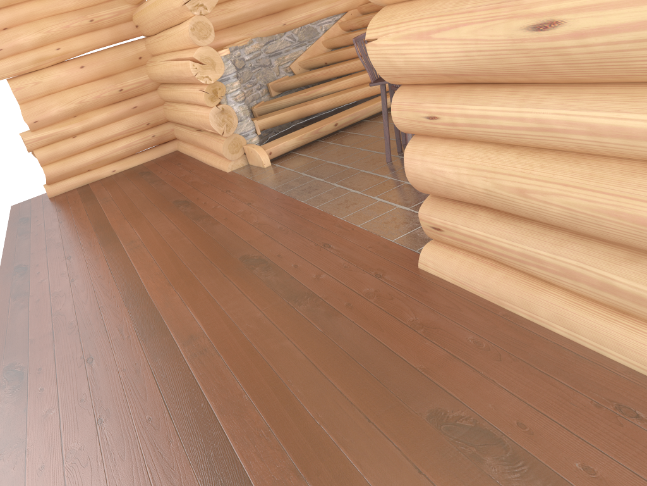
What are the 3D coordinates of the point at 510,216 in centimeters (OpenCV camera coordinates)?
(101, -14, 303)

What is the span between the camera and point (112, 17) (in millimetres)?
9233

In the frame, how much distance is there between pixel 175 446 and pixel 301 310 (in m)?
1.21

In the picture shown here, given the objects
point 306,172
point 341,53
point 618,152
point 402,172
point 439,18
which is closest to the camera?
point 618,152

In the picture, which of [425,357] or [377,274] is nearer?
[425,357]

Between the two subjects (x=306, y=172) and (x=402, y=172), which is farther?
(x=306, y=172)

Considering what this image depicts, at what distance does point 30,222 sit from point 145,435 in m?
6.46

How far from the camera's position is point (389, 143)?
597 cm

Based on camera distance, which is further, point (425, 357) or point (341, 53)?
point (341, 53)

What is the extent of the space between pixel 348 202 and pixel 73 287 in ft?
8.91

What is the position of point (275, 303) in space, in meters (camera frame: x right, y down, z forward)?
(-0.33, 0.42, 3.88)

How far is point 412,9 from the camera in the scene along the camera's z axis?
2942 millimetres

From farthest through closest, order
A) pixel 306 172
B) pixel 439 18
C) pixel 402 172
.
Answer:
pixel 306 172, pixel 402 172, pixel 439 18

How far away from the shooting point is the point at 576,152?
2.45 metres

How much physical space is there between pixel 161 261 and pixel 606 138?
161 inches

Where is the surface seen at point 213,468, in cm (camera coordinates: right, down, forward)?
(-51, 104, 260)

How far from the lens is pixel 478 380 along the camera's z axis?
8.63ft

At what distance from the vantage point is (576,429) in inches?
87.4

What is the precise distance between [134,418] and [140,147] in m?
7.69

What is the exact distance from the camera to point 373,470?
91.5 inches

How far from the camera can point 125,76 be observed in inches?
377

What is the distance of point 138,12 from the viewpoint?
8725 millimetres

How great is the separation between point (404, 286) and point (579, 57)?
6.06 feet
